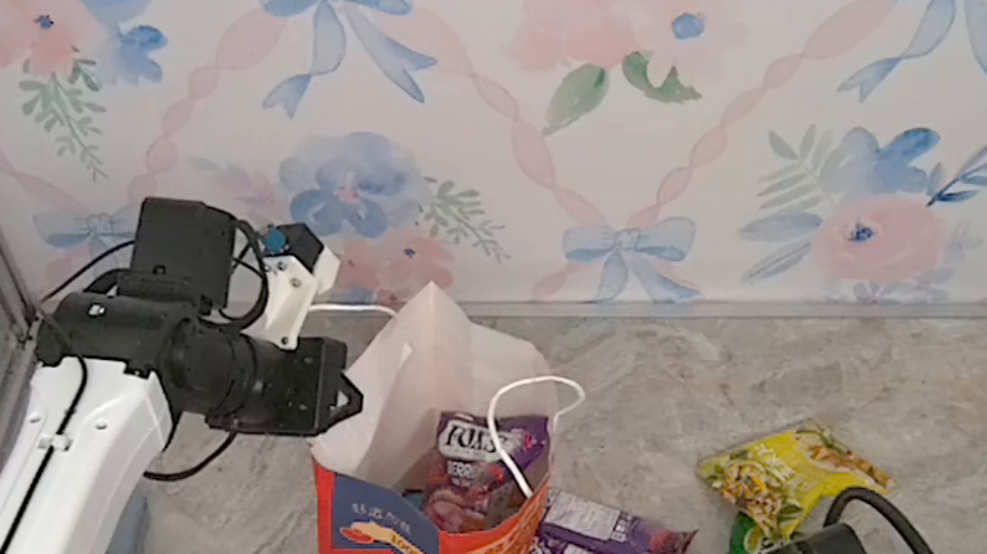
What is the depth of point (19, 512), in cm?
51.1
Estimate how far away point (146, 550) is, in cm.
103.7
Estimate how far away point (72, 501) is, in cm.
52.0
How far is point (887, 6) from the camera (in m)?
0.99
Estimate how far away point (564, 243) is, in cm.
120.5
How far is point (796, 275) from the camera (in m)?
1.24
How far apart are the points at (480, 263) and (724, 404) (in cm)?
31.0
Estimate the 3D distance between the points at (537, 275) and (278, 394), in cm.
56.6
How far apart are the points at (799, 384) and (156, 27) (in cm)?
73.2
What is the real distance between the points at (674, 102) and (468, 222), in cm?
25.1
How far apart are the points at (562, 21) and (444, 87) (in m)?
0.13
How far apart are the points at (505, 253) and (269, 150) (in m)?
0.28
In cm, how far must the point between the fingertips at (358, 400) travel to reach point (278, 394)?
11.6
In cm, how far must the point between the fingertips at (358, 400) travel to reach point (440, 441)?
12.5
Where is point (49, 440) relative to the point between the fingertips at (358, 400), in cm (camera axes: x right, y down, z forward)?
-11.8, 2.6, -30.3
